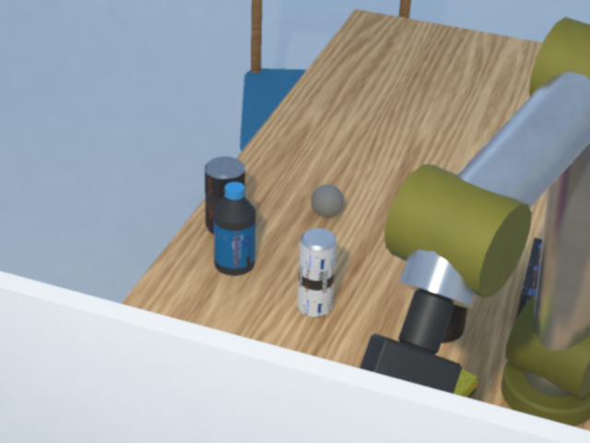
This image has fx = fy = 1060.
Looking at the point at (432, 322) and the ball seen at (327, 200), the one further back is the ball seen at (327, 200).
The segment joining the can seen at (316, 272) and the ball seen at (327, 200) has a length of 0.3 m.
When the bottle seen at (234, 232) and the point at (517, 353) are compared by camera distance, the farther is the bottle seen at (234, 232).
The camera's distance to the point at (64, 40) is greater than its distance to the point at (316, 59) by 1.7 m.
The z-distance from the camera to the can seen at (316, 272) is 1.6 m.
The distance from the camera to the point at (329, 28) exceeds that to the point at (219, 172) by 2.4 m.
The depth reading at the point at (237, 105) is 3.6 m.
